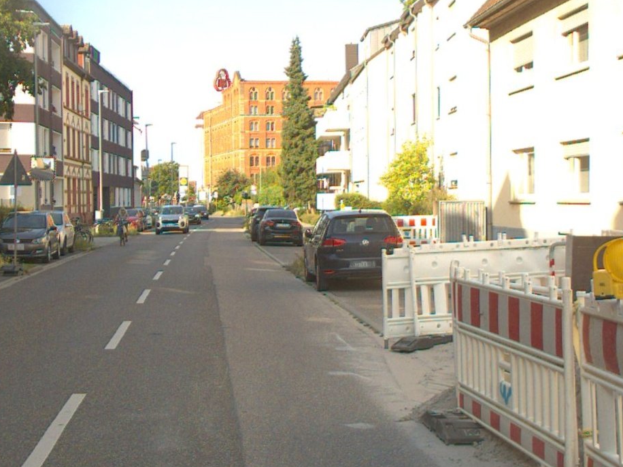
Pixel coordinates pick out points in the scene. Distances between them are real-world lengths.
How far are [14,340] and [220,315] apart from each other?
372 cm

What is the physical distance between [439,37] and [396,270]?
112 ft

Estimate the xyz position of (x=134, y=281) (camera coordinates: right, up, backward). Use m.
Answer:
(-3.75, -0.97, -23.04)

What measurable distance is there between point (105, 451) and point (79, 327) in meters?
7.33

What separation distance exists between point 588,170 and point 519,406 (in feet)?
58.4

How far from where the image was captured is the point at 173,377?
10.0 meters

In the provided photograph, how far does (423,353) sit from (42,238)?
21.7 metres

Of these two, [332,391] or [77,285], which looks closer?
[332,391]

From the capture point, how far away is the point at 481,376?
7.65 meters

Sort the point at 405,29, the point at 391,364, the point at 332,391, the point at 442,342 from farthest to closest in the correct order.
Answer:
the point at 405,29, the point at 442,342, the point at 391,364, the point at 332,391

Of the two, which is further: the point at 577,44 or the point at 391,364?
the point at 577,44

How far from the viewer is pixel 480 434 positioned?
752 cm

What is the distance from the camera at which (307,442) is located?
7346mm

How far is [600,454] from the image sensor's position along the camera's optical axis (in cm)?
597

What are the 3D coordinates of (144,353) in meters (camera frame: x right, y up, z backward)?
(-1.78, -1.22, -11.61)

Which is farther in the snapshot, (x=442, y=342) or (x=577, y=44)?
(x=577, y=44)

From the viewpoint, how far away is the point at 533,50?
27372mm

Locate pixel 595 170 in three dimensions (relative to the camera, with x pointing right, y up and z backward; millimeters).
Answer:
(5950, 1267, -23577)

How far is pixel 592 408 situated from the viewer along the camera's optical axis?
6.06 m

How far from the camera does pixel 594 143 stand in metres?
23.6

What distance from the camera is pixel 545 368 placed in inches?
255

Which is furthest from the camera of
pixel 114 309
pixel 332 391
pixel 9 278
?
pixel 9 278

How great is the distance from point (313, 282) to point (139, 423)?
14705mm
